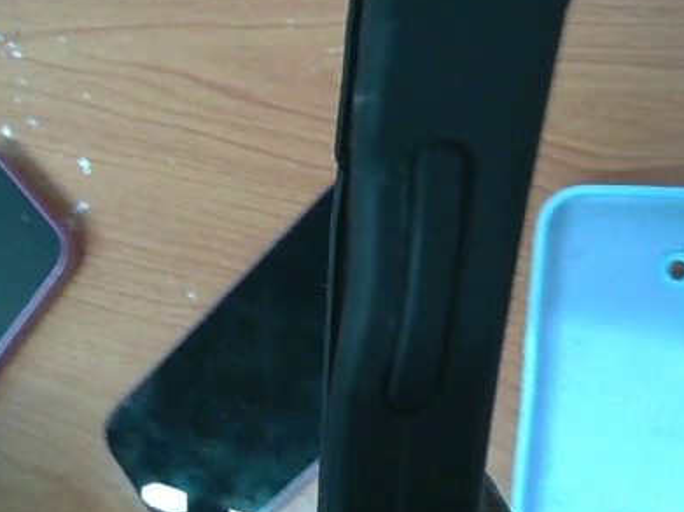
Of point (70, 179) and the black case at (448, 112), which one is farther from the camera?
Point (70, 179)

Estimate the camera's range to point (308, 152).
About 10.0 inches

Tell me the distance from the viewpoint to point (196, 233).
About 10.7 inches

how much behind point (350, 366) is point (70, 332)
About 9.2 inches

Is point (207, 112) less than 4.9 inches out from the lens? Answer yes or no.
No

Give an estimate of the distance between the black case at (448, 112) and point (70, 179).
About 10.8 inches

